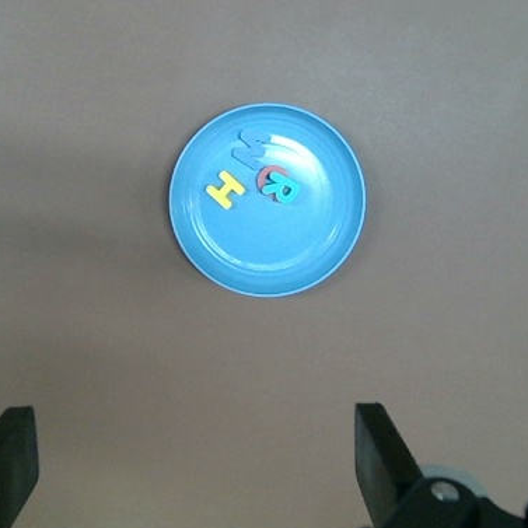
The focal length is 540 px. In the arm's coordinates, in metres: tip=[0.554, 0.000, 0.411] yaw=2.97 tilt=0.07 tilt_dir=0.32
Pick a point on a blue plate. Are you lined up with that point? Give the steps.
Blue plate: at (268, 192)
Spot straight below the gripper: (244, 213)
Error right in the image ≈ 0.026 m
Error up in the image ≈ 0.022 m
Image right, in the arm's axes = (cos(yaw), sin(yaw)) = (cos(2.97), sin(2.97)) = (-0.985, 0.171)
Image up, in the arm's axes = (-sin(yaw), cos(yaw)) = (-0.171, -0.985)
Move = error right * image right + error up * image up = 0.026 * (-0.985, 0.171) + 0.022 * (-0.171, -0.985) = (-0.029, -0.017) m
New position = tip + move = (0.554, 0.000) + (-0.029, -0.017) = (0.525, -0.017) m
Distance to move = sqrt((-0.029)^2 + (-0.017)^2) = 0.034 m
Lined up (within 0.02 m)? 0.034 >= 0.02, so no
